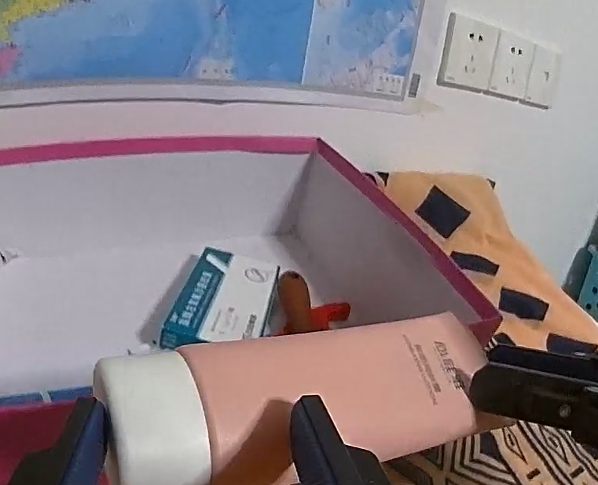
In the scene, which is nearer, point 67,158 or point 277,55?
point 67,158

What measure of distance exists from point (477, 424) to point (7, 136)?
0.391 meters

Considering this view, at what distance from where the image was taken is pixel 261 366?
131mm

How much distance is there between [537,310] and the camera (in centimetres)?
48.3

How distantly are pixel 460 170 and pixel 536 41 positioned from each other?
21.8 cm

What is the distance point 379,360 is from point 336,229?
27.0 cm

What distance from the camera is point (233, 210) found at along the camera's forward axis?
43.6 cm

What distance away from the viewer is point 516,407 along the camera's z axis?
0.517ft

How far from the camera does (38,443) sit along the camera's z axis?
15.9 centimetres

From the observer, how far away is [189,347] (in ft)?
0.424

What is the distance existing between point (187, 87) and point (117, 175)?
0.104 m

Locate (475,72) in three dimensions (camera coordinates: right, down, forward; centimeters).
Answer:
(22.2, -20.6, 53.9)

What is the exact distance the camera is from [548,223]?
0.807m

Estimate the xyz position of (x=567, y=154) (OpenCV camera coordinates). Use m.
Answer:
(0.464, -0.155, 0.727)

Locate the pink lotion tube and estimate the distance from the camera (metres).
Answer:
(343,378), 0.145 metres

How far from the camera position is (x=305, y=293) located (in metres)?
0.374

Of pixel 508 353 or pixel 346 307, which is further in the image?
pixel 346 307
